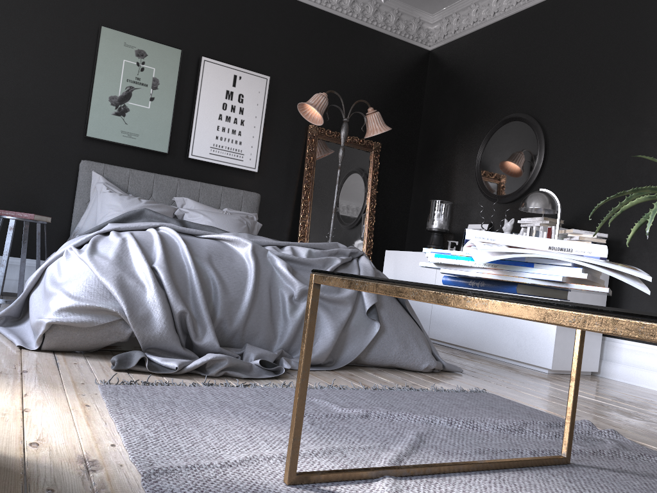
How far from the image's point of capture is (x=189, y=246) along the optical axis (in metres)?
3.24

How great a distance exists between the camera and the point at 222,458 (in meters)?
1.59

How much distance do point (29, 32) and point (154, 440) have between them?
15.8 ft

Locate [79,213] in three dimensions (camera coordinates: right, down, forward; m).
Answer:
(-2.29, -0.41, 5.23)

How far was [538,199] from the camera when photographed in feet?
15.1

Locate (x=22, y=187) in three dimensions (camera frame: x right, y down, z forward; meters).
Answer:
(-2.76, -0.63, 5.14)

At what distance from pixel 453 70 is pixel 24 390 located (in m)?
6.06

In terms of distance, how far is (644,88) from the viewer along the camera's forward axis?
463 cm

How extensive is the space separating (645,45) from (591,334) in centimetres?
241

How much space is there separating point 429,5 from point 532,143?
2468 mm

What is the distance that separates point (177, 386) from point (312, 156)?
441 centimetres

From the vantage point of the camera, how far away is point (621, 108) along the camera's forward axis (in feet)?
15.7

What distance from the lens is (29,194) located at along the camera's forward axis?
17.0 feet

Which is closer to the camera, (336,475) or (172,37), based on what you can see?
(336,475)

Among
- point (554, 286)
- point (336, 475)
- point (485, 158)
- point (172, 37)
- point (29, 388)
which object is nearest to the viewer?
point (554, 286)

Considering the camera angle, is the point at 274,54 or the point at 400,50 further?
the point at 400,50

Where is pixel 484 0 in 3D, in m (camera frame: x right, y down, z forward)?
(1.75, -2.89, 6.40)

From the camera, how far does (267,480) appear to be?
1477 mm

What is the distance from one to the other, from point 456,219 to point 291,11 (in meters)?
2.96

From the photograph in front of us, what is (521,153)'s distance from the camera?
5663 millimetres

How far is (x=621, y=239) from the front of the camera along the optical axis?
4645 millimetres

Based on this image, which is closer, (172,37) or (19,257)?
(19,257)

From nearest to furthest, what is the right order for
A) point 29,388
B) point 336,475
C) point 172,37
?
point 336,475 < point 29,388 < point 172,37
